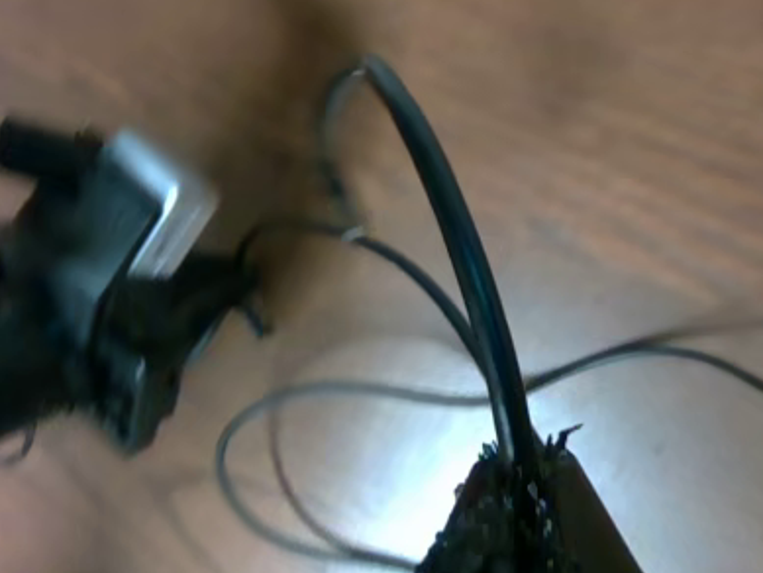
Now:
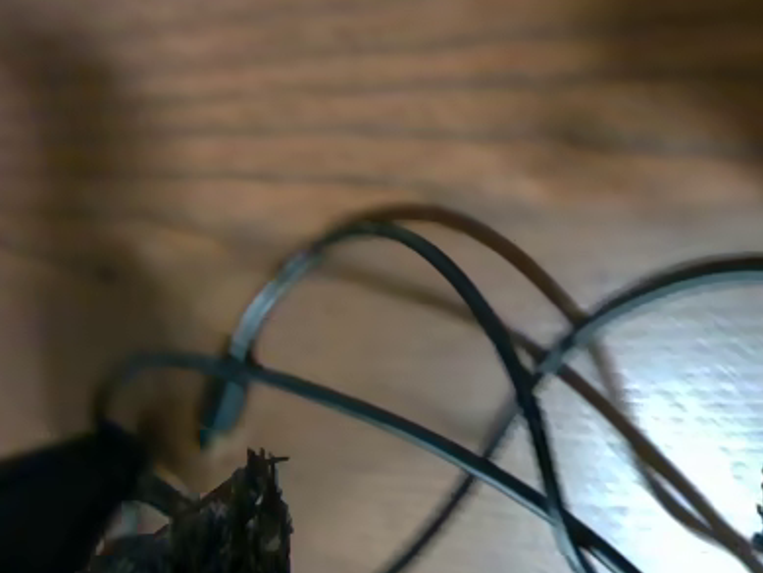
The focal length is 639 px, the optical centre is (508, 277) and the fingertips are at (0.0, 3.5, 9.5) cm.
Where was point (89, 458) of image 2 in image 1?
[226, 271]
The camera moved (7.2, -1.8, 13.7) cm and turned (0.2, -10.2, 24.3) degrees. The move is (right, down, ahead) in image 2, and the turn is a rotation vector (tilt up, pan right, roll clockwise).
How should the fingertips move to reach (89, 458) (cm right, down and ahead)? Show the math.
Match in image 1: (226, 271)
Lens distortion: small
Corrected for the turn = (226, 271) rotated by (-0.2, 10.2, -24.3) degrees = (371, 360)
Shift in x = 371 − 89 = 282 px
Pixels from centre = 371 − 508 = -137 px
Depth = (focal length × move right − pixels from centre × move ahead) ÷ shift = (639 × 7.2 − (-137) × 13.7) ÷ 282 = (4600.8 − (-1876.9)) ÷ 282 = 6477.7 ÷ 282 = 23.0 cm
Right of the camera ≈ -15.3 cm
Down from the camera ≈ 6.6 cm
Offset = (right, down, depth) − fingertips = (-15.3, 6.6, 23.0) − (0.0, 3.5, 9.5) = (-15.3, 3.1, 13.5) cm
Would the fingertips close on that exact spot? no
